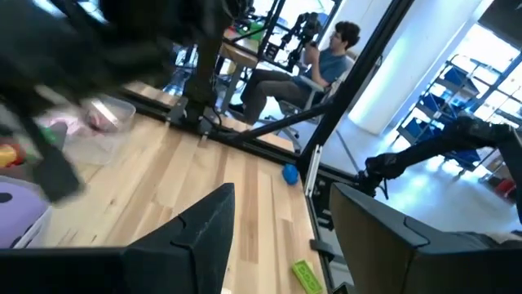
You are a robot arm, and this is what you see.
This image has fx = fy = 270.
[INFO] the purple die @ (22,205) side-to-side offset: Left 0.294 meters.
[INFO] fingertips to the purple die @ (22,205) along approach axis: 0.170 meters.
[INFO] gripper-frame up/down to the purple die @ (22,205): Down 0.112 meters.
